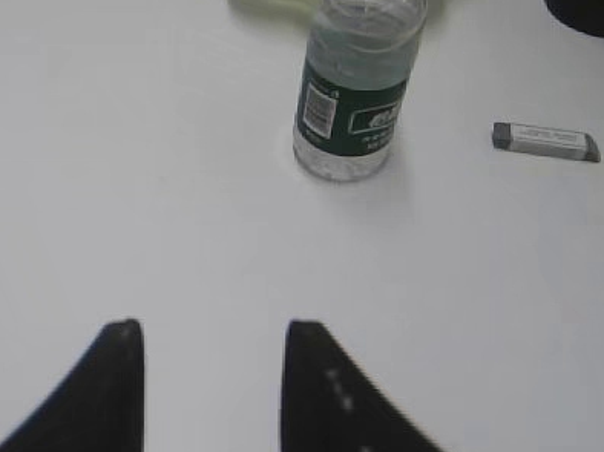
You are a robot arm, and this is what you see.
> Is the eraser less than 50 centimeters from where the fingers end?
Yes.
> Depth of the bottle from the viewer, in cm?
37.5 centimeters.
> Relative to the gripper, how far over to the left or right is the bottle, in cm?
8.1 centimeters right.
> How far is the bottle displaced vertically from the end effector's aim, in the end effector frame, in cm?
0.9 centimeters up.
